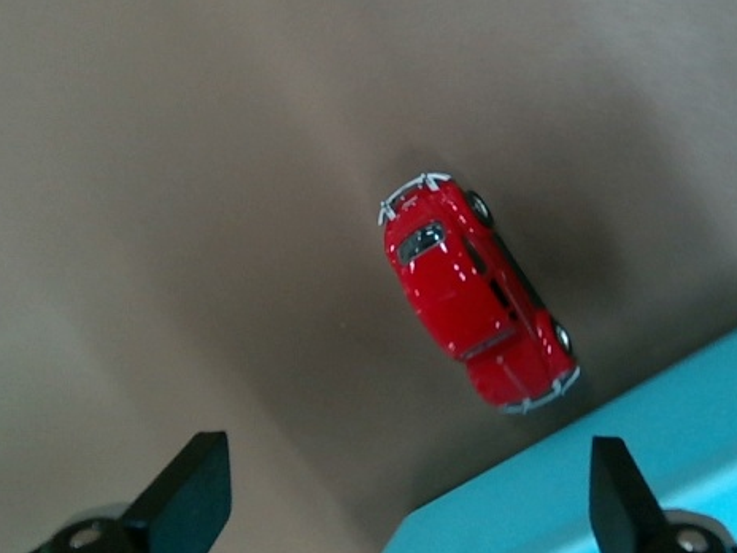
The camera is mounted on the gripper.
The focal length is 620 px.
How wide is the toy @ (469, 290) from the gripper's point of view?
That'd be about 4.9 cm.
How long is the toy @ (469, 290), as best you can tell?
About 11.5 cm, I think.
